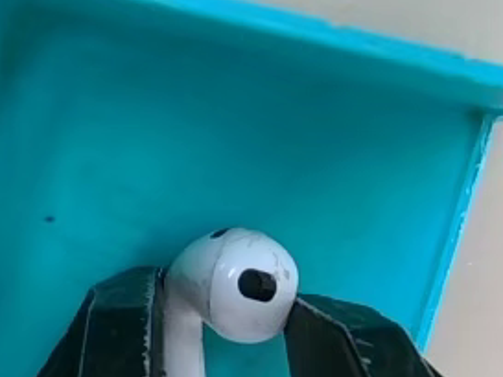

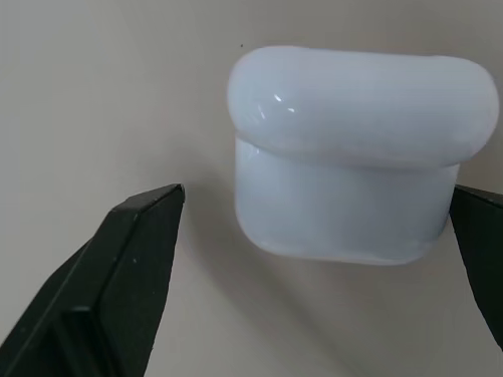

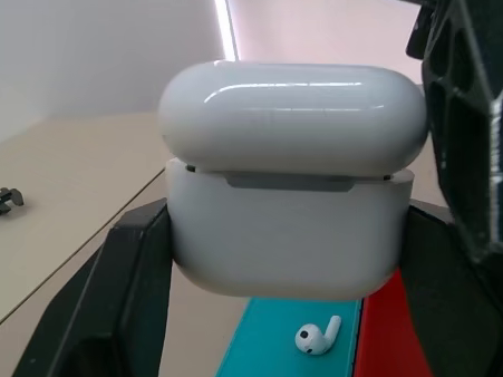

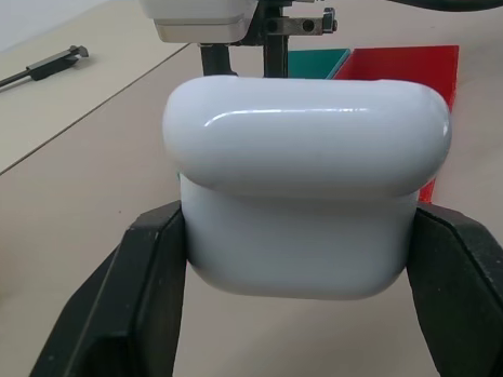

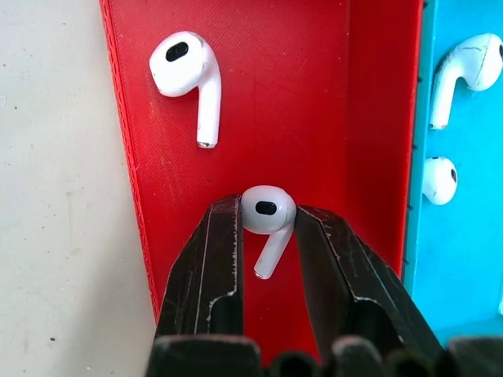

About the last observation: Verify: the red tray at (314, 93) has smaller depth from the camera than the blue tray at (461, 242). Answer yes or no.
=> Yes.
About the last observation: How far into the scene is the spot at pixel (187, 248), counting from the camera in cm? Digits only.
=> 7.0
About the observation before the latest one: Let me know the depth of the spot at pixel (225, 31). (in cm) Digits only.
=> 17.4
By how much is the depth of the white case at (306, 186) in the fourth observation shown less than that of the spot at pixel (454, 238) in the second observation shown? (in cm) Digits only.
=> 2.1
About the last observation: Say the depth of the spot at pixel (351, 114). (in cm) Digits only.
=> 10.3
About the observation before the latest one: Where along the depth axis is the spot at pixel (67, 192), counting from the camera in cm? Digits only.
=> 28.0
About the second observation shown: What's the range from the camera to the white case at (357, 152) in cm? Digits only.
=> 7.4
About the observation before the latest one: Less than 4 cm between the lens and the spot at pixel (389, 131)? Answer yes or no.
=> No.
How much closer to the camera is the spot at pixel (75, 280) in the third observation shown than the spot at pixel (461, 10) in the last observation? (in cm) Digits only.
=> 3.6
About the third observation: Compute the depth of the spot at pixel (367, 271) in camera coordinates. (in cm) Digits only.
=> 8.7
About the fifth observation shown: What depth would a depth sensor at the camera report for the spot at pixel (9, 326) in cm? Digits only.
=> 10.2
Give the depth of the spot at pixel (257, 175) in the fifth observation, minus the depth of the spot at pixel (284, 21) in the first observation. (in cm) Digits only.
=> 3.3
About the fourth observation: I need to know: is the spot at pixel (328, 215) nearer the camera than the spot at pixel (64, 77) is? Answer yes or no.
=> Yes.
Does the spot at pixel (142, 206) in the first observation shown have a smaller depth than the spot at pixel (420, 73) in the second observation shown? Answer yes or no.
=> No.
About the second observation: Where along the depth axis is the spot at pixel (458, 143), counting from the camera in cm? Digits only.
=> 7.0
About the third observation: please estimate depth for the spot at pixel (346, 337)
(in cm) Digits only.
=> 22.7
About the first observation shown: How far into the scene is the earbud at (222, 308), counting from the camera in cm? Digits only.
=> 9.0
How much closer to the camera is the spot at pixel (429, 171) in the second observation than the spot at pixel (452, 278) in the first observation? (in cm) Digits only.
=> 3.3
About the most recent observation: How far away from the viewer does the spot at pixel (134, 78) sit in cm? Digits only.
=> 8.9
